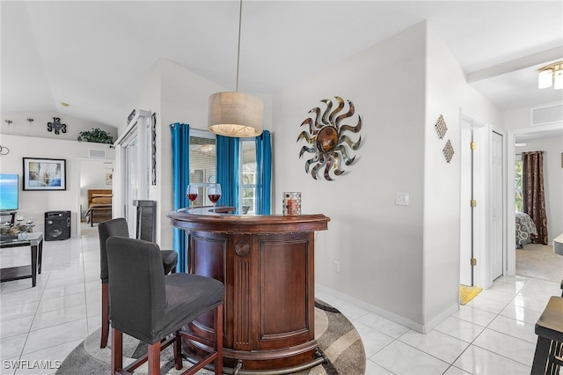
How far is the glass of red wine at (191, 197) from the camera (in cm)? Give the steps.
Edges: (192, 183), (192, 207)
Real size ≈ 19.0 cm
Apparent size = 207 - 183 = 24 px
Focal length ≈ 280 px
Distance = focal length · real size / apparent size = 280 · 19.0 / 24 = 221.7 cm
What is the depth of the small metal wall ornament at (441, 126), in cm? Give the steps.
Edges: (440, 114), (441, 139)
Real size ≈ 24.1 cm
Apparent size = √((441 - 440)² + (139 - 114)²) = 25 px
Distance = focal length · real size / apparent size = 280 · 24.1 / 25 = 269.9 cm
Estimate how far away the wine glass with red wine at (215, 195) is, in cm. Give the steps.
Edges: (214, 183), (214, 210)
Real size ≈ 21.2 cm
Apparent size = 210 - 183 = 27 px
Distance = focal length · real size / apparent size = 280 · 21.2 / 27 = 219.9 cm
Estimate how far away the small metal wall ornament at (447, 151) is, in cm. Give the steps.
Edges: (449, 139), (447, 163)
Real size ≈ 23.9 cm
Apparent size = √((449 - 447)² + (163 - 139)²) = 24 px
Distance = focal length · real size / apparent size = 280 · 23.9 / 24 = 278.8 cm
